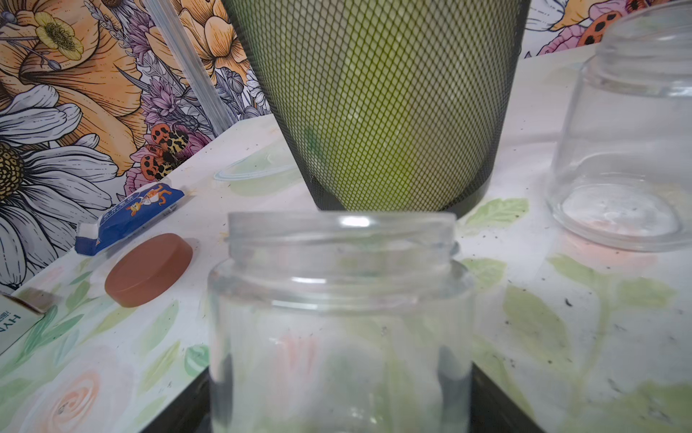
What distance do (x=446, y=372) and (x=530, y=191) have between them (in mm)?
171

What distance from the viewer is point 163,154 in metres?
0.573

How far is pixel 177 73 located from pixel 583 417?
82.9 cm

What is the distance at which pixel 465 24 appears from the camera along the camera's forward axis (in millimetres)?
121

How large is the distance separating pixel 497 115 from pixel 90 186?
2.115 ft

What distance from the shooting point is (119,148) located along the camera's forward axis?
0.495m

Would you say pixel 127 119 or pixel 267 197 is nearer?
pixel 267 197

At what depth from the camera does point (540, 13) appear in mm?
398

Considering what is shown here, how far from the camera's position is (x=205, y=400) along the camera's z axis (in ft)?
0.244

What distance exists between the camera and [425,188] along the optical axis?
0.183 m

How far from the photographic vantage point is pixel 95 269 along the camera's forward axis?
30.1cm

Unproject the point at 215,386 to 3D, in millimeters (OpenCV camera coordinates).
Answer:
(-41, 50, 80)

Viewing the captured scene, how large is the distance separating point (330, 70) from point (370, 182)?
0.073 m

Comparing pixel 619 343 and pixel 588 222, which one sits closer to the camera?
pixel 619 343

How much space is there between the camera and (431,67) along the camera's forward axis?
0.128m

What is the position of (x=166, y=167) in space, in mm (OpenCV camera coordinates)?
(-414, -131, 577)

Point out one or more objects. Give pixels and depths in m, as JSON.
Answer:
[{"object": "blue packet", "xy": [131, 214], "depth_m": 0.347}, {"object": "copper-orange lid", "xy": [149, 270], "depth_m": 0.239}]

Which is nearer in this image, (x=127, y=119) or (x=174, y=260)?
(x=174, y=260)
